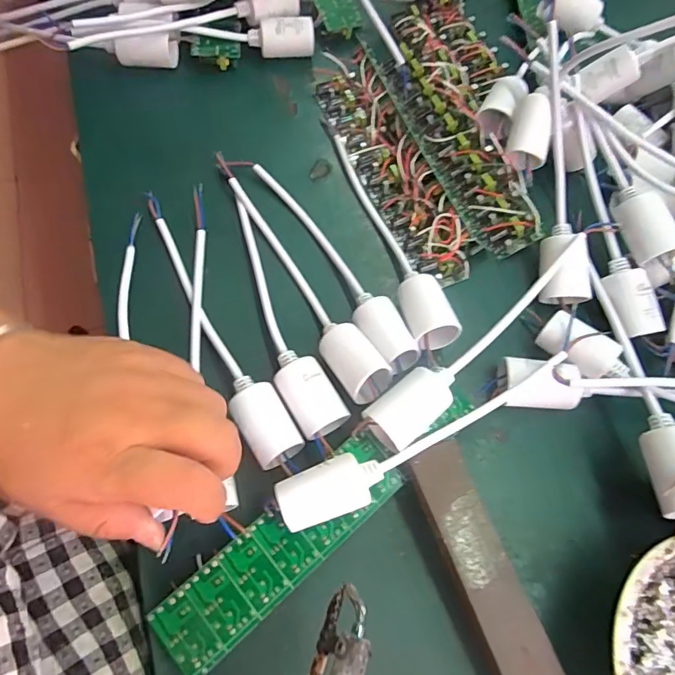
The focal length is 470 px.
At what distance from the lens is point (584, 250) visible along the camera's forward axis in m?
0.308

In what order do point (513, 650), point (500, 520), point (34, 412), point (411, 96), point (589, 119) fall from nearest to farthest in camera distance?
1. point (34, 412)
2. point (513, 650)
3. point (500, 520)
4. point (589, 119)
5. point (411, 96)

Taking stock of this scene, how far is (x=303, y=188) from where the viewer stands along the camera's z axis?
13.99 inches

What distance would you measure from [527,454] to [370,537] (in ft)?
0.364

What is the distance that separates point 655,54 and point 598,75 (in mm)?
40

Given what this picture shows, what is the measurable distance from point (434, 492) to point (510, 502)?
0.061 meters

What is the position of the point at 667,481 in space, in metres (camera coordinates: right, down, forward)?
(0.167, 0.073, 0.238)

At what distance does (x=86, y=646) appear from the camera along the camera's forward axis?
0.223 meters

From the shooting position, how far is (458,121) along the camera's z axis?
35.9 centimetres

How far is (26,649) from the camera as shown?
17.1cm

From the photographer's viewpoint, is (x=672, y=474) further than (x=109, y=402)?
Yes

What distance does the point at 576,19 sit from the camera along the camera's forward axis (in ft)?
1.284

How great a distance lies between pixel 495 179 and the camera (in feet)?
1.117

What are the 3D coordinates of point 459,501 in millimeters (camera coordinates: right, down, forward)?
(65, 88, 249)

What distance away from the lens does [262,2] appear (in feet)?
1.258

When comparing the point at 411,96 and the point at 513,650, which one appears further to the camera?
the point at 411,96

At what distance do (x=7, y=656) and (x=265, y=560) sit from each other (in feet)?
0.365

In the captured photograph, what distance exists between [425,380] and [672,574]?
0.173 metres

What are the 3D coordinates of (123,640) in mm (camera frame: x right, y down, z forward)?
(-109, 154, 236)

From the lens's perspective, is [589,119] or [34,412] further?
[589,119]

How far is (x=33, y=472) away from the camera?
186 millimetres

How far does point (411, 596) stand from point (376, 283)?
0.194 m

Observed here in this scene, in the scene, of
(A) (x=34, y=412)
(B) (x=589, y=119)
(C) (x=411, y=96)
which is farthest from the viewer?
(C) (x=411, y=96)
